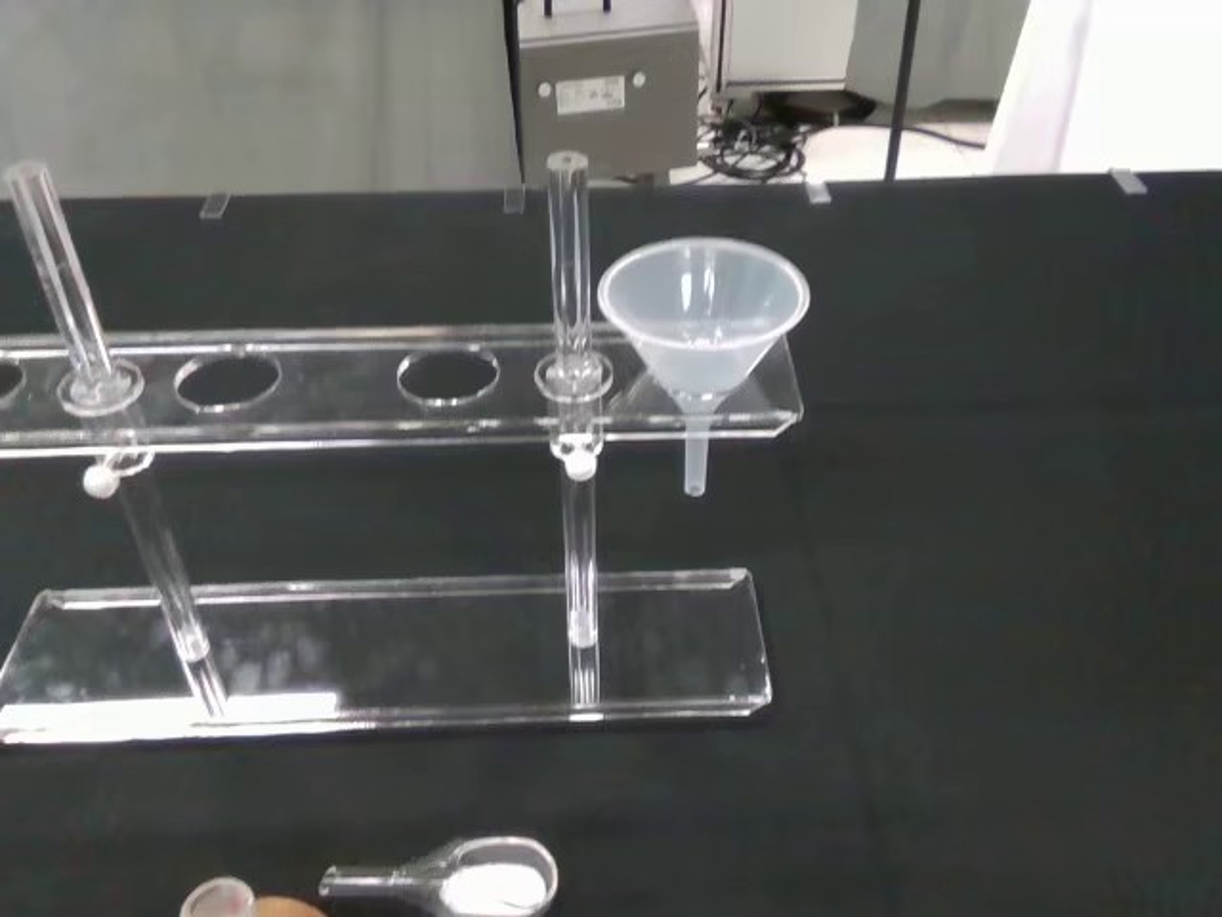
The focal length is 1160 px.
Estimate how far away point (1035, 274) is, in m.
0.947
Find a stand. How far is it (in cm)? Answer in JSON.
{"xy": [569, 289], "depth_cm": 49.0}
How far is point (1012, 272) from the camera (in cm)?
95.0
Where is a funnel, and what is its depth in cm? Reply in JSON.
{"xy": [703, 321], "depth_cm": 53.3}
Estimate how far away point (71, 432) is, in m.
0.493
